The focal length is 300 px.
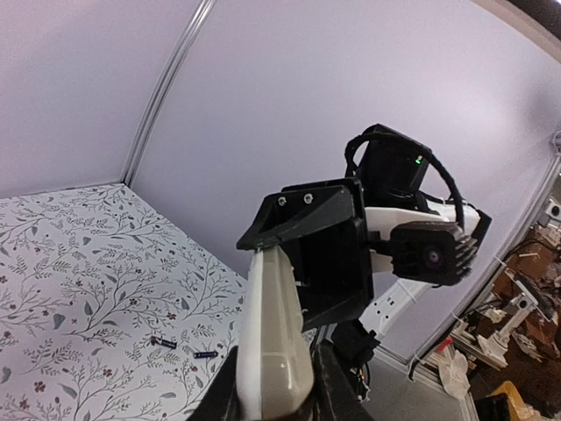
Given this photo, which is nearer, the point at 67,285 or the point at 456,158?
the point at 67,285

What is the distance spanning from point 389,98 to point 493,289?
54.3cm

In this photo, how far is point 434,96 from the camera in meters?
0.607

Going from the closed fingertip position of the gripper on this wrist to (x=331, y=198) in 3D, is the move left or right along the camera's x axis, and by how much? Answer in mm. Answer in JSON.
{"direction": "right", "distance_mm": 33}

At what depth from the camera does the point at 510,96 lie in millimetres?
543

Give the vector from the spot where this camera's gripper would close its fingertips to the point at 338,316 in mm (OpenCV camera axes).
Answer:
(40, 21, 95)

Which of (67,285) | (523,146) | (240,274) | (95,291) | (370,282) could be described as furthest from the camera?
(240,274)

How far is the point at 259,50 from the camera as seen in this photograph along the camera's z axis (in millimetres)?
713

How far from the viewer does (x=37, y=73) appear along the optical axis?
1.407 feet

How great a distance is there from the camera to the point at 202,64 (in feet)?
2.510

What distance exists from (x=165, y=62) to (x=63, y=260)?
606 millimetres

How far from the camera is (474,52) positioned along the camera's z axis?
0.554 metres

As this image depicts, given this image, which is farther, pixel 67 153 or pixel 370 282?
pixel 67 153

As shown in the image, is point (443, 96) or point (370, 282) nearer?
point (370, 282)

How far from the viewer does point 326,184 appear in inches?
8.14

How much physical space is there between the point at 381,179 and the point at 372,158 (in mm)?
21

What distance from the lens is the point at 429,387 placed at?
2.143 feet

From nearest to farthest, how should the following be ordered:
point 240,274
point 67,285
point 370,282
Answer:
1. point 370,282
2. point 67,285
3. point 240,274

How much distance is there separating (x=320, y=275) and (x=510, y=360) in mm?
1620

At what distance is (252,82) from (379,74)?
0.325 metres

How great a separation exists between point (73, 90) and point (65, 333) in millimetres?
519

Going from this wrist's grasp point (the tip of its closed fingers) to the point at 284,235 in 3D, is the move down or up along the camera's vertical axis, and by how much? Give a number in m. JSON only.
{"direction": "up", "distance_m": 0.036}

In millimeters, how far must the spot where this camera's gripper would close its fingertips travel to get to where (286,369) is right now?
45

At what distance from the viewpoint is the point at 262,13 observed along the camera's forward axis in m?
0.693

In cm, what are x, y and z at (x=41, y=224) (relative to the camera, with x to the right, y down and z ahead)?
(-49.7, 3.6, 49.3)

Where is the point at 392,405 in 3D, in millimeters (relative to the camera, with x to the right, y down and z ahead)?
(256, 446, 537)

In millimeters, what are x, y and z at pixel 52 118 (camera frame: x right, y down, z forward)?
(-512, -200, 525)
